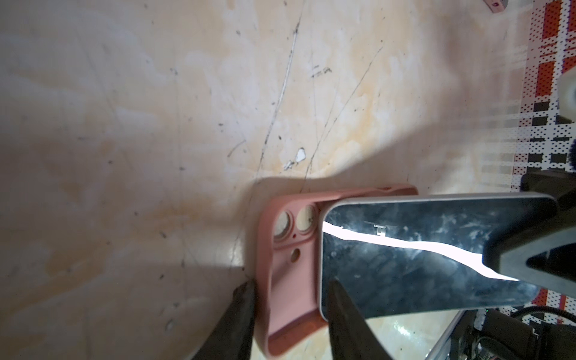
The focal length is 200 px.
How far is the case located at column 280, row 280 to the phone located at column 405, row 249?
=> about 2.9 in
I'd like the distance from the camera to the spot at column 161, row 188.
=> about 2.9 in
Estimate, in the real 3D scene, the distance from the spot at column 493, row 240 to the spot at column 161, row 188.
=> about 7.2 in
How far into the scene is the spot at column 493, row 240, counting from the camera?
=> about 5.0 in
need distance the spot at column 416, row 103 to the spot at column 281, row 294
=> about 6.9 in
